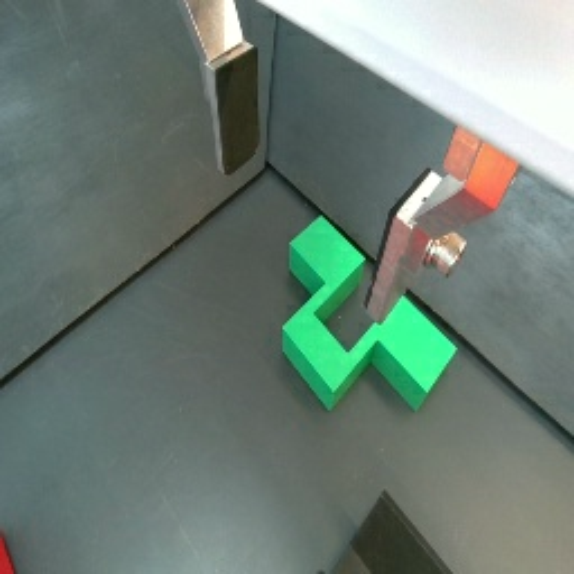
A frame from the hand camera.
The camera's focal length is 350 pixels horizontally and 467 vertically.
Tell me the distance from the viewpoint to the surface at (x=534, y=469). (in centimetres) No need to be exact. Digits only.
28

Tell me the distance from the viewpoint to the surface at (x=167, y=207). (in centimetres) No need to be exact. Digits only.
37

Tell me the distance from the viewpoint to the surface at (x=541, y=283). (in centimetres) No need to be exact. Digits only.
29

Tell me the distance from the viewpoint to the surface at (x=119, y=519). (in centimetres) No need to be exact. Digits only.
26

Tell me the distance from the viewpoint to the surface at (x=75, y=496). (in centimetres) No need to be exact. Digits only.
27

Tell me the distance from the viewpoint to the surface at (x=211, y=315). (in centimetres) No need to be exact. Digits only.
34

